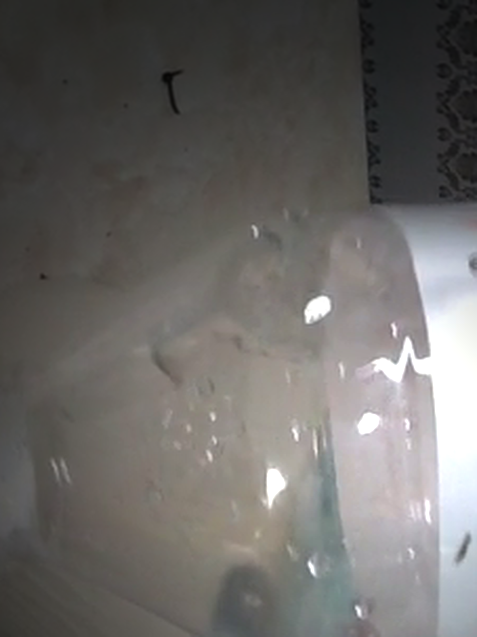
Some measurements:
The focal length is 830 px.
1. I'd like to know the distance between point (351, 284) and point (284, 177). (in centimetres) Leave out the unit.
61.9
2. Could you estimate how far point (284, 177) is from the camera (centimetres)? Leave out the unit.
70.5
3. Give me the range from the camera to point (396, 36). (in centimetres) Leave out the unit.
80.0
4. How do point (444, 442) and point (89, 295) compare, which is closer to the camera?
point (444, 442)
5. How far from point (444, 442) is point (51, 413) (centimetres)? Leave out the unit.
4.6
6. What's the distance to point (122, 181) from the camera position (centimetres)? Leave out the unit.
55.9
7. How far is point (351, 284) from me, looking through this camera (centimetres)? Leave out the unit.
9.6
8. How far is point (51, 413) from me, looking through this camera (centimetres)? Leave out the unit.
9.9
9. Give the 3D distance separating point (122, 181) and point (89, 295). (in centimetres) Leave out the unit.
11.2
